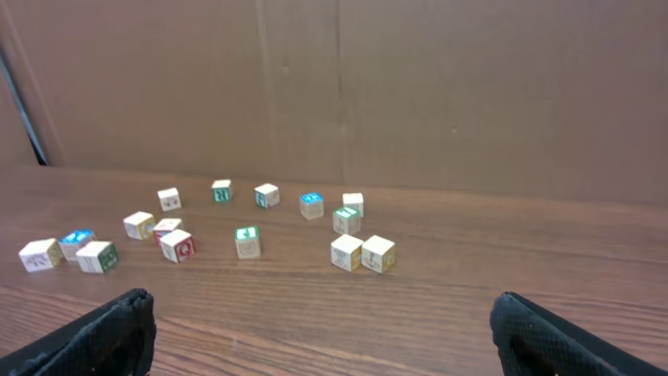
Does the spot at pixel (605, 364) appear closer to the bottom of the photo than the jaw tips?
Yes

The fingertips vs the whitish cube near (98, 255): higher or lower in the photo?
Lower

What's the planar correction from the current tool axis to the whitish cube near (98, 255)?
29.5cm to the left / 18.4cm down

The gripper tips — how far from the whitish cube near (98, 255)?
About 44.3cm

